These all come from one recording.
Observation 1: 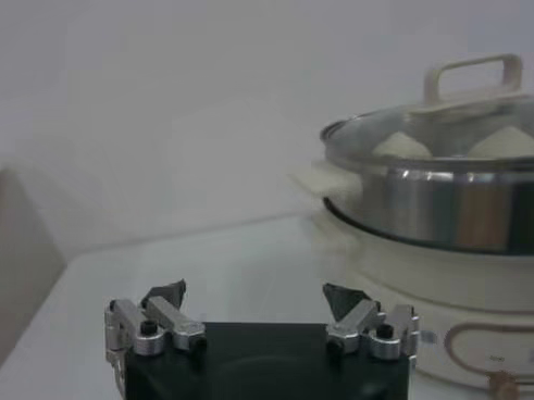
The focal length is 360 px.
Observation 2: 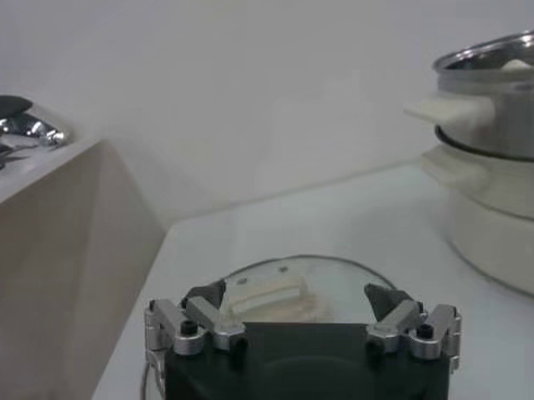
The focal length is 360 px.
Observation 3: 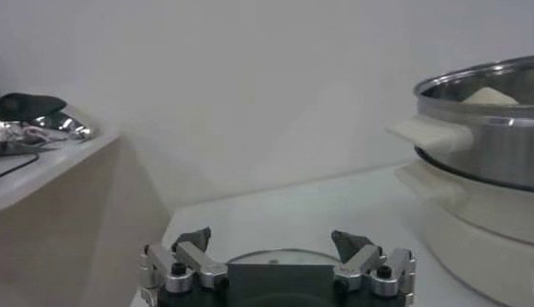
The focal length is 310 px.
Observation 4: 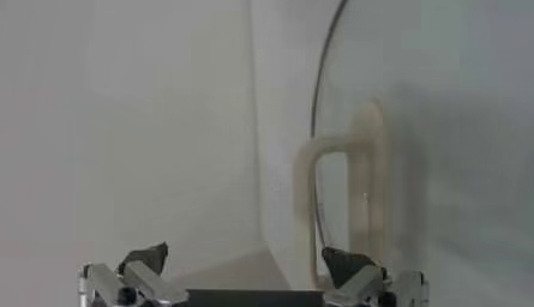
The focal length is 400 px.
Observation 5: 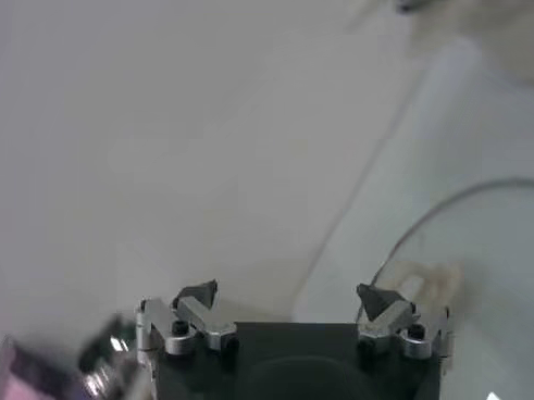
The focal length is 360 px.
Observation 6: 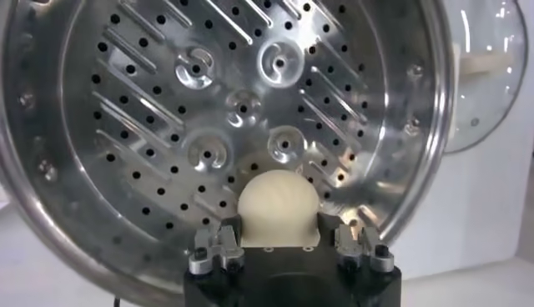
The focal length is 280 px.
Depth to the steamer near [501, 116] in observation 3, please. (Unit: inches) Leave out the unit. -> 10.3
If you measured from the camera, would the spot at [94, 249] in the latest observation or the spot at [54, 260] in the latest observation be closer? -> spot at [94, 249] in the latest observation
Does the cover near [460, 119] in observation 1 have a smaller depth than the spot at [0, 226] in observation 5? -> yes
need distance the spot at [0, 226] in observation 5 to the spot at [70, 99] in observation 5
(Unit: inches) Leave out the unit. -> 10.5
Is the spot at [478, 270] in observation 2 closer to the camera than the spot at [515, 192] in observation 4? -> no
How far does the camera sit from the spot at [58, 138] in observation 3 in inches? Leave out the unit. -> 22.7
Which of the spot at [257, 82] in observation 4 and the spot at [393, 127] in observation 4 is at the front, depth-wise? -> spot at [393, 127] in observation 4
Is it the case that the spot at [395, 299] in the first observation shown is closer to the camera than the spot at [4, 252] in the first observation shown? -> yes
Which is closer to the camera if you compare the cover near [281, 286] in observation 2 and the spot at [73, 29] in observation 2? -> cover near [281, 286] in observation 2
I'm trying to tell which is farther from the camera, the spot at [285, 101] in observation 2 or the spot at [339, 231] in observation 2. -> spot at [285, 101] in observation 2
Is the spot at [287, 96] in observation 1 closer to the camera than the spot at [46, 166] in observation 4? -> no
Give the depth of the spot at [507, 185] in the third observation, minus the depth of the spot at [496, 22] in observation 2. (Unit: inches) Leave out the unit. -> -12.7
